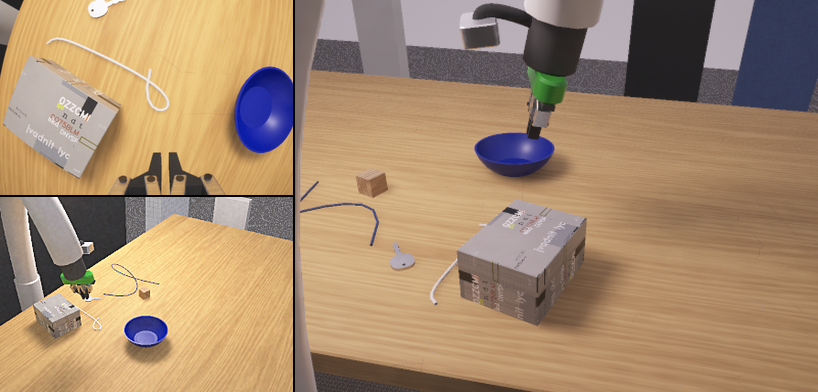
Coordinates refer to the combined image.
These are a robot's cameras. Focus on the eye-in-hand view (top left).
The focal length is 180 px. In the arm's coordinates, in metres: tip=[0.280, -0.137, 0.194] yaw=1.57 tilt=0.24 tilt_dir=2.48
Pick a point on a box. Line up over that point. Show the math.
Box: at (59, 114)
Going straight down, the gripper lands at: (150, 120)
Offset right in the image: about -0.100 m
Offset up in the image: about 0.025 m
Image right, in the arm's axes = (cos(yaw), sin(yaw)) = (cos(1.57), sin(1.57)) = (0.001, 1.000)
Image up, in the arm's axes = (-sin(yaw), cos(yaw)) = (-1.000, 0.001)
Move = offset right * image right + offset up * image up = -0.100 * (0.001, 1.000) + 0.025 * (-1.000, 0.001) = (-0.025, -0.100) m
Target = tip + move = (0.280, -0.137) + (-0.025, -0.100) = (0.255, -0.237) m
Distance to move = sqrt((-0.025)^2 + (-0.100)^2) = 0.103 m
Lined up before the move (within 0.02 m)? 0.103 >= 0.02, so no
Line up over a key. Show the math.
Key: at (102, 6)
Going straight down, the gripper lands at: (150, 120)
Offset right in the image: about -0.060 m
Offset up in the image: about 0.160 m
Image right, in the arm's axes = (cos(yaw), sin(yaw)) = (cos(1.57), sin(1.57)) = (0.001, 1.000)
Image up, in the arm's axes = (-sin(yaw), cos(yaw)) = (-1.000, 0.001)
Move = offset right * image right + offset up * image up = -0.060 * (0.001, 1.000) + 0.160 * (-1.000, 0.001) = (-0.160, -0.060) m
Target = tip + move = (0.280, -0.137) + (-0.160, -0.060) = (0.120, -0.197) m
Distance to move = sqrt((-0.160)^2 + (-0.060)^2) = 0.171 m
Lined up before the move (within 0.02 m)? 0.171 >= 0.02, so no
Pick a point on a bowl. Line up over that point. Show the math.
Bowl: at (265, 109)
Going straight down, the gripper lands at: (150, 120)
Offset right in the image: about 0.191 m
Offset up in the image: about 0.003 m
Image right, in the arm's axes = (cos(yaw), sin(yaw)) = (cos(1.57), sin(1.57)) = (0.001, 1.000)
Image up, in the arm's axes = (-sin(yaw), cos(yaw)) = (-1.000, 0.001)
Move = offset right * image right + offset up * image up = 0.191 * (0.001, 1.000) + 0.003 * (-1.000, 0.001) = (-0.003, 0.191) m
Target = tip + move = (0.280, -0.137) + (-0.003, 0.191) = (0.277, 0.054) m
Distance to move = sqrt((-0.003)^2 + 0.191^2) = 0.191 m
Lined up before the move (within 0.02 m)? 0.191 >= 0.02, so no
